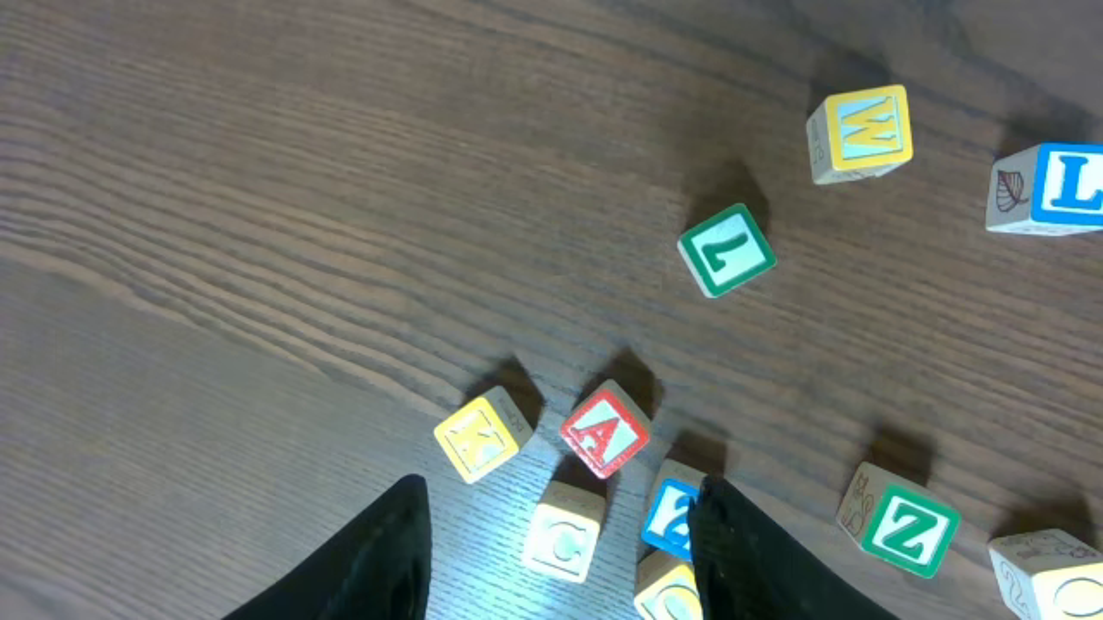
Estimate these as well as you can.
the yellow-faced cube at column 485, row 433 measured width	3.8 cm
object width the wooden cube at column 564, row 527	2.9 cm
estimated depth of the block at column 893, row 517	22.1 cm
d(the wooden cube at column 564, row 527, the block at column 893, row 517)	13.3 cm
